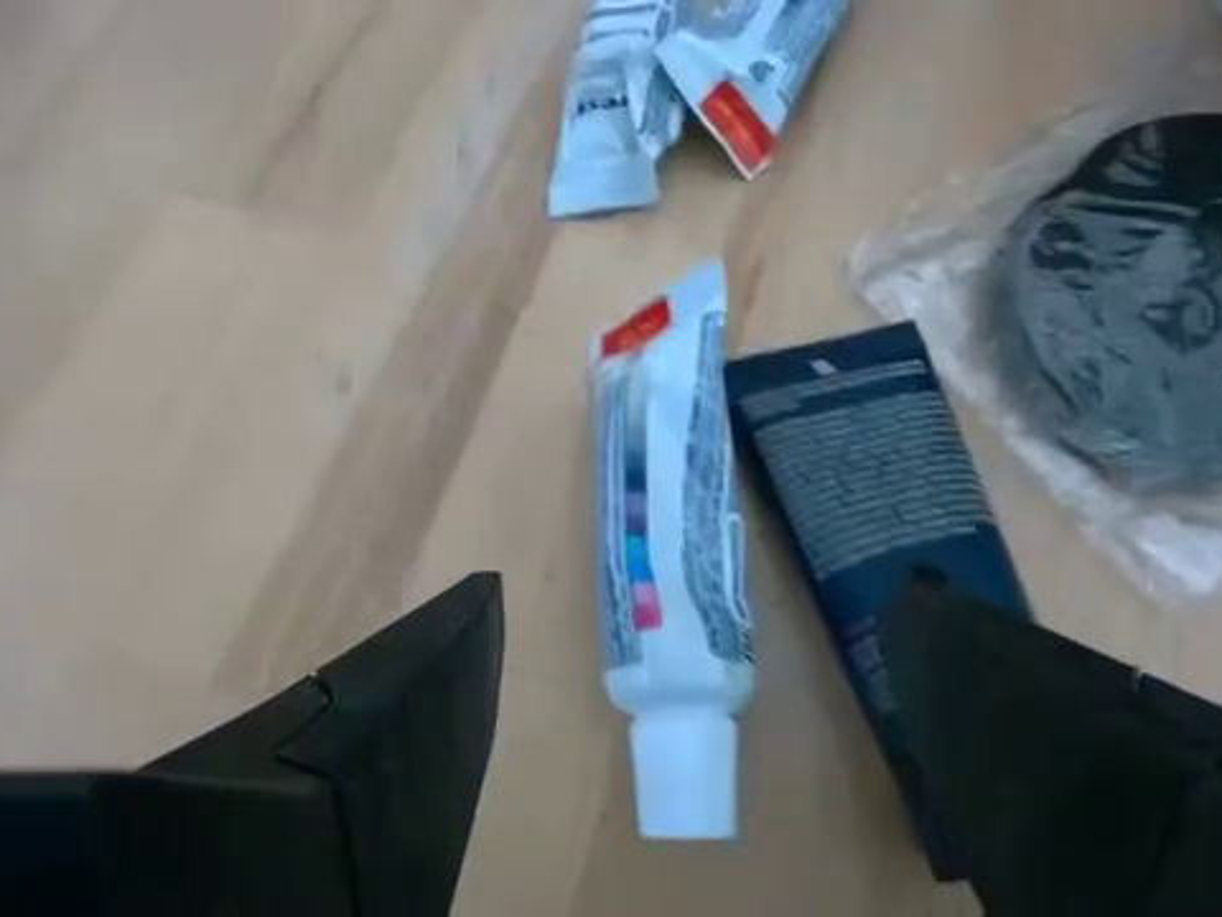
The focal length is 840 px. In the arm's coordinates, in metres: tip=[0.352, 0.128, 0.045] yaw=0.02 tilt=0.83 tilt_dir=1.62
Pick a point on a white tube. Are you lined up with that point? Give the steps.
White tube: pixel (675, 622)
Going straight down, the gripper lands at: (680, 660)
Offset right in the image ≈ 0.000 m
Offset up in the image ≈ 0.006 m
Image right, in the arm's axes = (cos(yaw), sin(yaw)) = (cos(0.02), sin(0.02)) = (1.000, 0.020)
Image up, in the arm's axes = (-sin(yaw), cos(yaw)) = (-0.020, 1.000)
Move = offset right × image right + offset up × image up = 0.000 × (1.000, 0.020) + 0.006 × (-0.020, 1.000) = (0.000, 0.006) m
Target = tip + move = (0.352, 0.128) + (0.000, 0.006) = (0.352, 0.134) m
Distance to move = √(0.000² + 0.006²) = 0.006 m
Lined up (within 0.02 m)? 0.006 < 0.02, so yes
